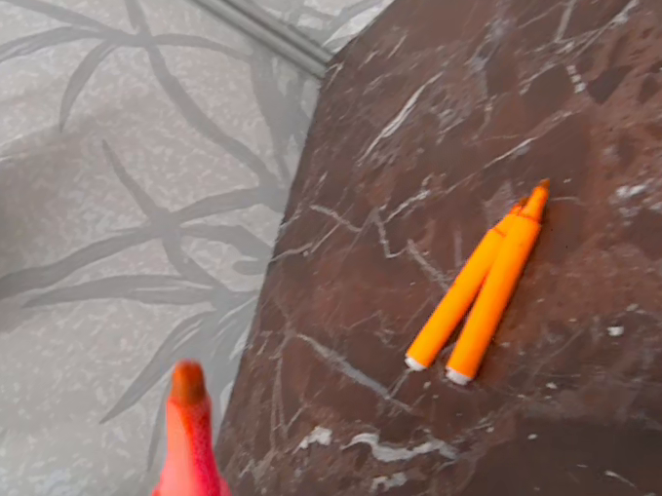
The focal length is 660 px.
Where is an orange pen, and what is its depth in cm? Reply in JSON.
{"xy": [523, 222], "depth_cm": 38.4}
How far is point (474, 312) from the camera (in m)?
0.39
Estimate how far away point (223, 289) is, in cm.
81.2
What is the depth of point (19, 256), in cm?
71.0
